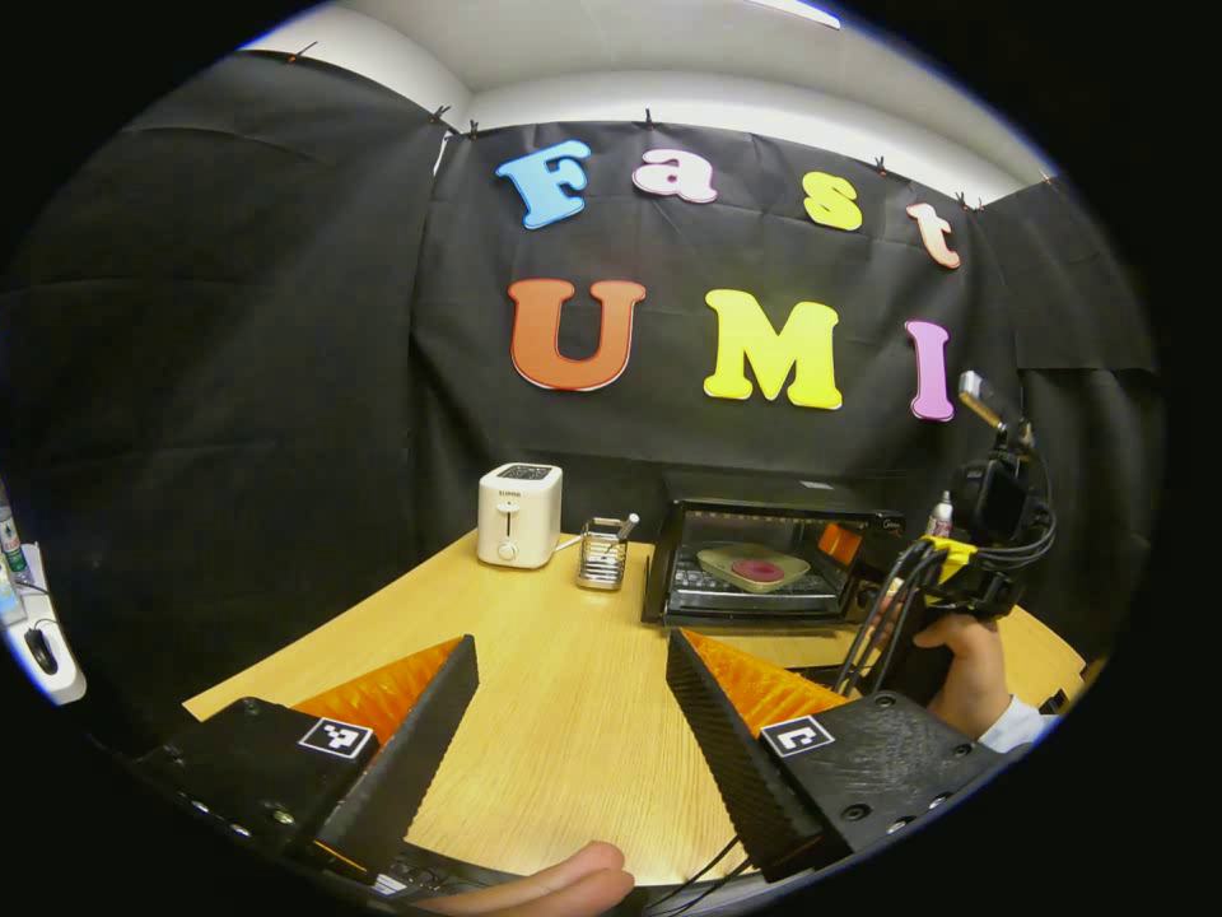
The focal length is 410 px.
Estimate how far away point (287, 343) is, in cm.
58.3
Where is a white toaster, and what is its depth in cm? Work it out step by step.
Position in the image: (521, 488)
Edges: (479, 513), (559, 517)
Apparent size = √((559 − 479)² + (517 − 513)²) = 80 px
True size ≈ 12.6 cm
Depth = focal length × true size ÷ apparent size = 410 × 12.6 ÷ 80 = 64.6 cm
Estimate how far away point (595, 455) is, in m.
0.87
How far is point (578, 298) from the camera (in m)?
0.85
